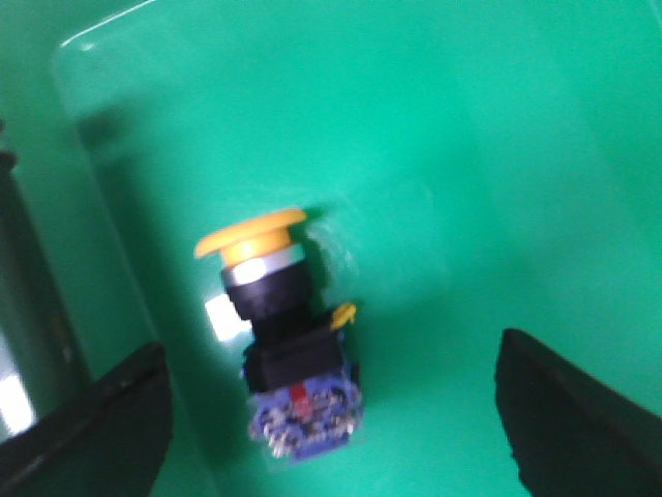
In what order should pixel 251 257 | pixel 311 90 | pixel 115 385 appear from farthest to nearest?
pixel 311 90, pixel 251 257, pixel 115 385

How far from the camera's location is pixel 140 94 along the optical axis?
195mm

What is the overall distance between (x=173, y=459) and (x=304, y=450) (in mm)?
47

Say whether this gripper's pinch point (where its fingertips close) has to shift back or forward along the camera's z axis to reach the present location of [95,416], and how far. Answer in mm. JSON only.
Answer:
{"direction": "back", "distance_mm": 34}

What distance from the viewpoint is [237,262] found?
0.16m

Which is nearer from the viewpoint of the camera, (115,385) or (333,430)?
(115,385)

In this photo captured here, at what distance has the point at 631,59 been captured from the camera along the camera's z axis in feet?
0.63

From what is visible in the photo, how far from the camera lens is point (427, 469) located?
0.620 ft

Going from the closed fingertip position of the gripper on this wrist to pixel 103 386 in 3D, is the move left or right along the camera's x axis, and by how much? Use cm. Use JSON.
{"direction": "left", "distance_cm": 4.2}

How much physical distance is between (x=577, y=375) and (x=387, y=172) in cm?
11.3

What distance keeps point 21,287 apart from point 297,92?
112 mm

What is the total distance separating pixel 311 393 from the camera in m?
0.16

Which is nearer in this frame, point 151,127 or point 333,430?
point 333,430

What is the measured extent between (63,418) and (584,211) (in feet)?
0.59

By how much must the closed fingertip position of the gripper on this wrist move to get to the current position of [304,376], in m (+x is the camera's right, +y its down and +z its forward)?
(-0.010, 0.011, 0.040)

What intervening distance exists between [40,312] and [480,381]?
0.484ft

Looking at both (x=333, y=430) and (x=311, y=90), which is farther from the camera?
(x=311, y=90)

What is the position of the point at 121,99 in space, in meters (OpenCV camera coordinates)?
(-0.082, -0.053, 0.195)

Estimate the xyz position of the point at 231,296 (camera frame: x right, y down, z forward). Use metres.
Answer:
(-0.034, 0.019, 0.165)

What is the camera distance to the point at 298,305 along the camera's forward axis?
16.5 centimetres

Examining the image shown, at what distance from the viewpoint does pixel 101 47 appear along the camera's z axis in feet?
0.65

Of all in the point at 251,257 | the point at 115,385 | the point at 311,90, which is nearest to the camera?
the point at 115,385

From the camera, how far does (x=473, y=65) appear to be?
19.4 centimetres

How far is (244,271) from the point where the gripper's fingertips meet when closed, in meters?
0.06

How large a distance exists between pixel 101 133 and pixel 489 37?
0.499 ft

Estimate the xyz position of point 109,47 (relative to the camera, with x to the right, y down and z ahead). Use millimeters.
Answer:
(-87, -73, 196)

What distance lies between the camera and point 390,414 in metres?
0.19
